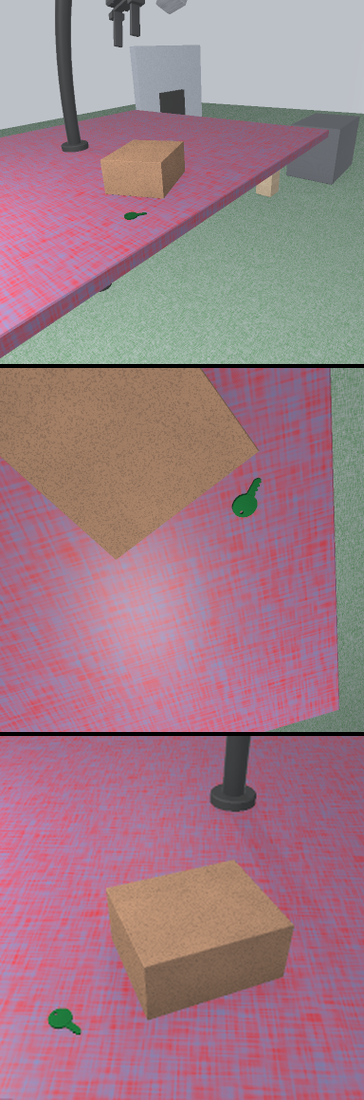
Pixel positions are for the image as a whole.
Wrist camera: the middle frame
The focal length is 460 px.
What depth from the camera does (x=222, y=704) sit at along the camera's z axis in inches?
24.92

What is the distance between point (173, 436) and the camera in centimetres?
31.9

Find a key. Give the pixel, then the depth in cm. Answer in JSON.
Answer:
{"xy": [246, 501], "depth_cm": 45.5}

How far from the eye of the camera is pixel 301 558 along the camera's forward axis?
515 millimetres

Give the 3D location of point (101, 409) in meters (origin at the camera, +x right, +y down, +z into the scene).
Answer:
(-0.054, -0.093, 0.298)

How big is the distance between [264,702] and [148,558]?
30.7 cm

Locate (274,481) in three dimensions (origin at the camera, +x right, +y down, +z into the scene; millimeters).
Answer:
(91, -67, 453)

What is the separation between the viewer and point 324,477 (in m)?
0.46

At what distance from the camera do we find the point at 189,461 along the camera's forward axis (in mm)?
332

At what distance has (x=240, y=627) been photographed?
0.56 meters

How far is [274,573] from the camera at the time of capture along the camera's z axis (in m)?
0.52

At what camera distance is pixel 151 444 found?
1.046 feet

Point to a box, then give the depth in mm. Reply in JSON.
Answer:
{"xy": [101, 416], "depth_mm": 301}
